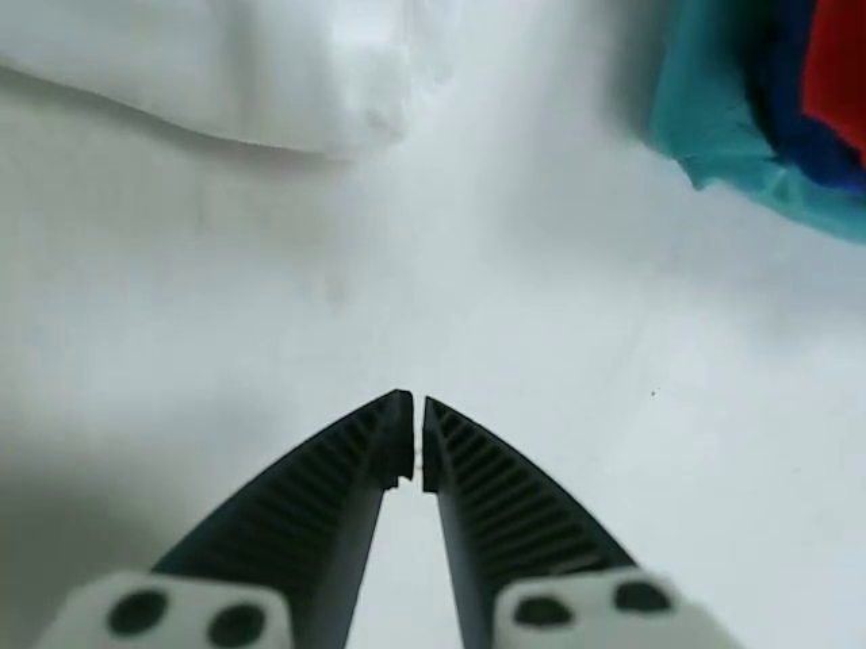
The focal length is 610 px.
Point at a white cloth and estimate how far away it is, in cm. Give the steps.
Location: (307, 75)
Endpoints: (41, 77), (447, 77)
Size in the image = 447 - 41 = 406 px
Physical size: about 9.9 cm
Depth = focal length * physical size / size in the image = 610 * 9.9 / 406 = 14.9 cm
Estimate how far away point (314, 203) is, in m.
0.159
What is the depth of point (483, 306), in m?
0.169
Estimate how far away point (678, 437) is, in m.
0.183
